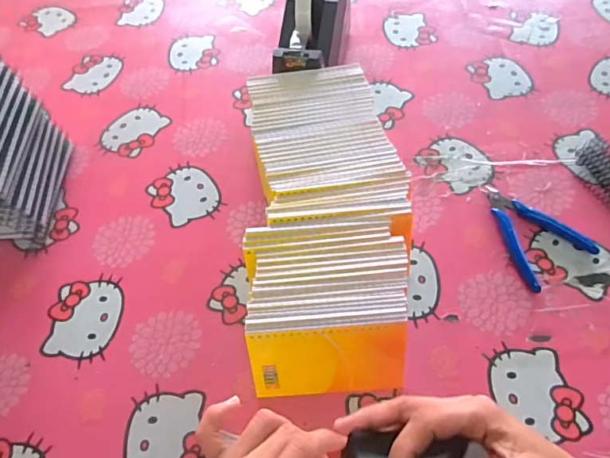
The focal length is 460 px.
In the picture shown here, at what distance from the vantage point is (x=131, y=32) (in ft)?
2.31

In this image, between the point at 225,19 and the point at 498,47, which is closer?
the point at 498,47

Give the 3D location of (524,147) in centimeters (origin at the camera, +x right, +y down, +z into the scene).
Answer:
(26.5, -9.9, 53.8)

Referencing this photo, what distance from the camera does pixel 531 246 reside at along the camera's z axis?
47.1 centimetres

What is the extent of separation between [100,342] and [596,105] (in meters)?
0.63

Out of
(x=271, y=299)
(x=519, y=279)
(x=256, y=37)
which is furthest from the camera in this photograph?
(x=256, y=37)

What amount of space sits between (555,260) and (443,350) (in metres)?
0.15

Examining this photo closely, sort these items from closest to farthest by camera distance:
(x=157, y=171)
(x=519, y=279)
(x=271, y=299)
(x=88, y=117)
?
(x=271, y=299)
(x=519, y=279)
(x=157, y=171)
(x=88, y=117)

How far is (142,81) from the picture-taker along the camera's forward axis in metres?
0.64

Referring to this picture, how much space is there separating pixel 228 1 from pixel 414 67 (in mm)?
327

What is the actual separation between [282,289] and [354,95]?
0.769 feet

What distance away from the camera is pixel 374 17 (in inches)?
26.71

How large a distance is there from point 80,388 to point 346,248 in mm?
275

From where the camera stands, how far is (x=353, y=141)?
1.516 ft

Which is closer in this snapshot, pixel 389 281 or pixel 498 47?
pixel 389 281

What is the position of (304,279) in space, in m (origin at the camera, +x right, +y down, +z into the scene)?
(0.000, 0.042, 0.391)

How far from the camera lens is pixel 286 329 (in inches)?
14.67

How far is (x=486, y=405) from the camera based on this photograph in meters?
0.28

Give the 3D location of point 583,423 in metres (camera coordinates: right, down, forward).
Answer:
(0.235, 0.163, 0.385)

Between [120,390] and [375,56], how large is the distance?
51.6 cm

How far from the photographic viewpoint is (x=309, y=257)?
40.0cm

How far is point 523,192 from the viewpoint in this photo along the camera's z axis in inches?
19.83

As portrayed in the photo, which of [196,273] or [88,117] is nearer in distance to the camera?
[196,273]
